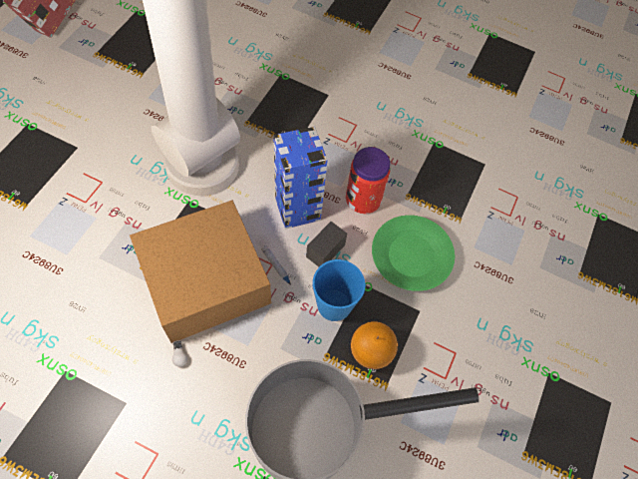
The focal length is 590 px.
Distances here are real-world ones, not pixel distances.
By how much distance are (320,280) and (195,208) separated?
0.285m

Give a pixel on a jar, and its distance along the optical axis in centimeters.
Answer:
[367,180], 101.0 centimeters

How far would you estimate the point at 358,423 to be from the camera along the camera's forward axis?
890 millimetres

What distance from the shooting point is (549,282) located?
1.068 meters

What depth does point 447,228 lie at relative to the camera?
1109 mm

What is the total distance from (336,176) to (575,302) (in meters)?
0.502

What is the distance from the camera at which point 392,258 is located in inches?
42.09

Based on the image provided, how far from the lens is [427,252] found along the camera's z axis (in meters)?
1.078

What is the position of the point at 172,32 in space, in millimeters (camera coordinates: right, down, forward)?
(-187, -266, 775)

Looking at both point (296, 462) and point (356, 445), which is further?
point (296, 462)

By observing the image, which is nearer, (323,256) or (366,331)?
(366,331)

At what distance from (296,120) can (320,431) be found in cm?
60.9

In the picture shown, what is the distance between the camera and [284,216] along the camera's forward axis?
1.051 m

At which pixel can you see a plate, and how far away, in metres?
(413, 252), 1.077 metres

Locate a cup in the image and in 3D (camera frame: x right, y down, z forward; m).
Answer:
(337, 288), at (0.032, 0.086, 1.032)

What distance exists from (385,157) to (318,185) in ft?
0.428

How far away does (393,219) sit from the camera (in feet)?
3.574

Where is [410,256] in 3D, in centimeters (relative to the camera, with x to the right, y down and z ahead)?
(16.6, 3.2, 107.3)

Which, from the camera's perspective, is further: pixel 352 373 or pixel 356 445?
pixel 352 373

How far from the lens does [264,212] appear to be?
1.104 meters

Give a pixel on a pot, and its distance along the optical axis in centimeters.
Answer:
[320, 418], 93.6 centimeters
